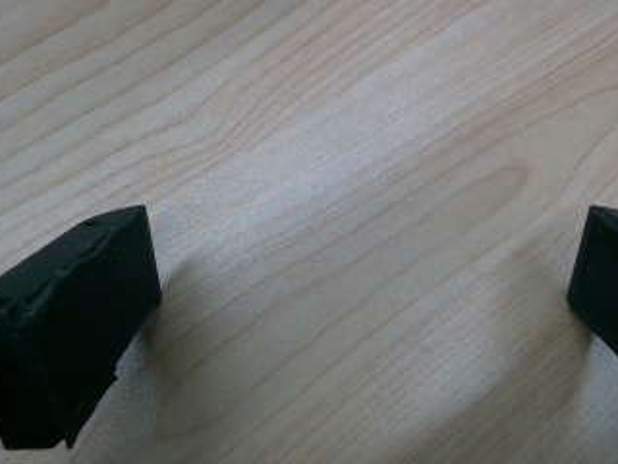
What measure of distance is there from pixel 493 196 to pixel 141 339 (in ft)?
0.30

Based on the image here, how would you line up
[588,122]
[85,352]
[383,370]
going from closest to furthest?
[85,352] < [383,370] < [588,122]

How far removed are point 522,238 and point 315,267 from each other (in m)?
0.05

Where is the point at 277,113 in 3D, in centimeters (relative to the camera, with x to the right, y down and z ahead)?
(-0.9, -3.3, 11.7)

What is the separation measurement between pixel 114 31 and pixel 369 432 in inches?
5.24

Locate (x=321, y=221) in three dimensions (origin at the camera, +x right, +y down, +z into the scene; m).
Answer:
(0.003, -0.003, 0.104)

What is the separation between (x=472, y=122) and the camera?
0.371 ft

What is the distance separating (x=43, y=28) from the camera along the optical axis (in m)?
0.13

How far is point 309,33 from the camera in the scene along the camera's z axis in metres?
0.13

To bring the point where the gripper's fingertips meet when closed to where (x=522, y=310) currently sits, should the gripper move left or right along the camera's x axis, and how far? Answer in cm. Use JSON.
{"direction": "right", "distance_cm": 3.2}

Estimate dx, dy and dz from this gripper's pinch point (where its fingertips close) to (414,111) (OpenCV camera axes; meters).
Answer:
(0.013, -0.036, 0.005)

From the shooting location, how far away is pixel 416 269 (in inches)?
3.87

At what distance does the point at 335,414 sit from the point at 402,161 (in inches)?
2.52

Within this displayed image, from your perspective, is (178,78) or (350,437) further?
(178,78)

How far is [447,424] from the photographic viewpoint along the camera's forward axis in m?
0.09

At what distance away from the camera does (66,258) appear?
6.6cm

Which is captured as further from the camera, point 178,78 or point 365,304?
point 178,78

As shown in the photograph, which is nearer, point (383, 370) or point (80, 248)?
point (80, 248)

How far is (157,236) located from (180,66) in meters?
0.05

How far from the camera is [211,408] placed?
0.09 metres

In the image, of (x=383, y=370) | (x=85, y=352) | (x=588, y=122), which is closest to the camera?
(x=85, y=352)

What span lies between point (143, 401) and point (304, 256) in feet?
0.15

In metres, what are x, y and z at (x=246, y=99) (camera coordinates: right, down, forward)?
(-0.017, -0.037, 0.119)

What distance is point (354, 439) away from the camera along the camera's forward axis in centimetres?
8.6

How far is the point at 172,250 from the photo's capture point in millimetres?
104

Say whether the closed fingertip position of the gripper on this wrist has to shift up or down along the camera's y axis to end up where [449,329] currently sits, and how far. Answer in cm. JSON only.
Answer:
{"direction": "down", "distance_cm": 2.0}

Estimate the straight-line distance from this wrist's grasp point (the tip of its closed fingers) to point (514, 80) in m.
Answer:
0.06
